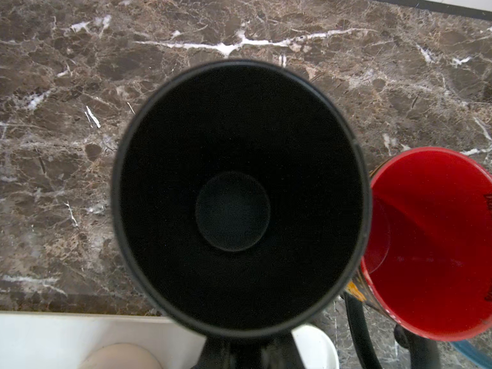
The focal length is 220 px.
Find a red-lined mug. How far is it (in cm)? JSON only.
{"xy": [442, 243], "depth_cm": 16.9}
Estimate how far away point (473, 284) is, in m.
0.140
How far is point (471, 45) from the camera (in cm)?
28.2
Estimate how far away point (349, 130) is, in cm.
7.9
